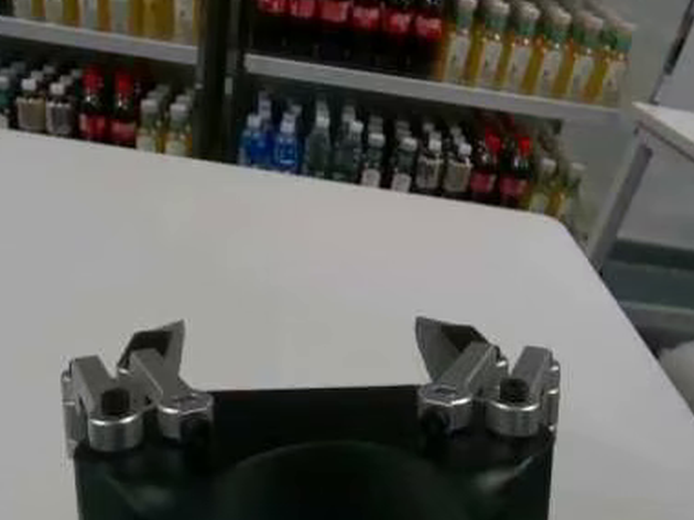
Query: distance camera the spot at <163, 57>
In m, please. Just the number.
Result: 1.3
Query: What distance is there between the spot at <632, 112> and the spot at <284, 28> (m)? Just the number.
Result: 0.8
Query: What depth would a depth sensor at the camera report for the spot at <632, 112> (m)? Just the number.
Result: 1.4
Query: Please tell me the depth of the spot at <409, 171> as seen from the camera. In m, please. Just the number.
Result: 1.5
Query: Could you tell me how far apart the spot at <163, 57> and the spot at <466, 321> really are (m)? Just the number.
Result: 1.1
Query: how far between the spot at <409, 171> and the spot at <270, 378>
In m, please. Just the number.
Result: 1.2
